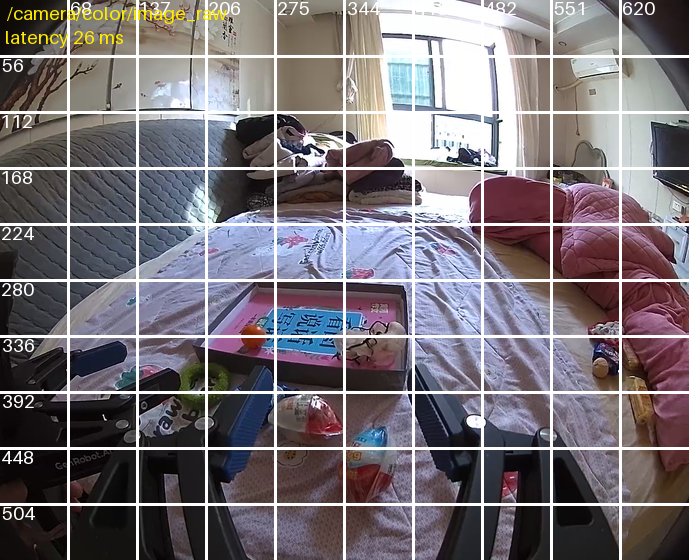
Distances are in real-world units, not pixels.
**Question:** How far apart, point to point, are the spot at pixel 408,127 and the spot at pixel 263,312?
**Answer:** 342 cm

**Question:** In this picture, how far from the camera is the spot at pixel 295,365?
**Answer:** 31 cm

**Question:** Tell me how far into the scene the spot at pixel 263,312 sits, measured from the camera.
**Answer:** 48 cm

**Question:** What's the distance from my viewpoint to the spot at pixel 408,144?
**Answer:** 291 cm

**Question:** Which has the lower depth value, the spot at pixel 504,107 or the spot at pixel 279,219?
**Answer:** the spot at pixel 279,219

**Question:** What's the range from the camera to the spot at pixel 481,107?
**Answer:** 244 cm

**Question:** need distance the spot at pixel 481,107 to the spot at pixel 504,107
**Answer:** 35 cm

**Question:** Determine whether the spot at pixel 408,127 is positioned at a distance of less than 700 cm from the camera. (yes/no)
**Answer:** yes

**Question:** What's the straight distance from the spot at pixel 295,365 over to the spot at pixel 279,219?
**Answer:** 79 cm

